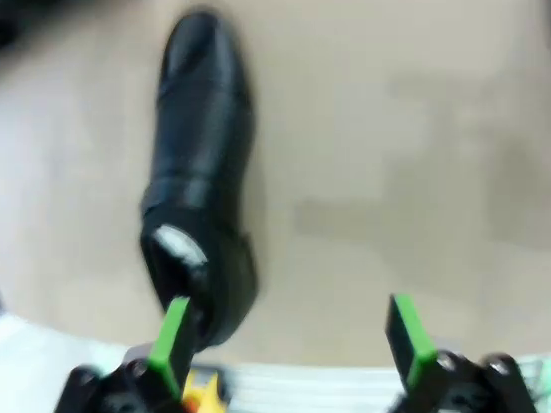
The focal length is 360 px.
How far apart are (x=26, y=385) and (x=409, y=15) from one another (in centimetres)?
173.2

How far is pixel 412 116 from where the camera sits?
0.849 feet

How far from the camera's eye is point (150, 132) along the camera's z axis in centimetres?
33.1

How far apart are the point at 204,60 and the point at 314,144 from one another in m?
0.110

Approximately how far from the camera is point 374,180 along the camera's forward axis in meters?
0.281

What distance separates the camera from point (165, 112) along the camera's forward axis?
10.52 inches

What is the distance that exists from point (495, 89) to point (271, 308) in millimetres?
278

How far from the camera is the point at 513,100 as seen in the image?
230 mm

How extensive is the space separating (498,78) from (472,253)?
145mm

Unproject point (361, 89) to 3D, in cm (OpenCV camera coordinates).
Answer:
(6.7, -9.1, 26.5)

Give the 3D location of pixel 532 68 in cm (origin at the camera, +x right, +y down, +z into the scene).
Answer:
(20.0, -10.8, 21.7)

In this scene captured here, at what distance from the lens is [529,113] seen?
0.746 feet

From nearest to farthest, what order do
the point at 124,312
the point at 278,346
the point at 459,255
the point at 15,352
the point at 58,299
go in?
the point at 459,255, the point at 278,346, the point at 124,312, the point at 58,299, the point at 15,352

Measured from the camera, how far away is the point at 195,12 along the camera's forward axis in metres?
0.259

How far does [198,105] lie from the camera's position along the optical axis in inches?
10.13

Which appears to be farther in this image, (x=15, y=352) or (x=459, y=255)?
(x=15, y=352)

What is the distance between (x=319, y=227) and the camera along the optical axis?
0.305m

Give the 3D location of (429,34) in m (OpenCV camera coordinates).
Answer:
(0.117, -0.131, 0.237)

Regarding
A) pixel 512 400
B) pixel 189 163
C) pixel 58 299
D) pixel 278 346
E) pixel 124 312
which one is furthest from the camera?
pixel 58 299

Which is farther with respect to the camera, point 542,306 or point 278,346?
point 278,346

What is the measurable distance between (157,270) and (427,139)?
0.746 feet

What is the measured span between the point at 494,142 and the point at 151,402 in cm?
27.8

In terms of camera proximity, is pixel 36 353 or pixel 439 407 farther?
pixel 36 353
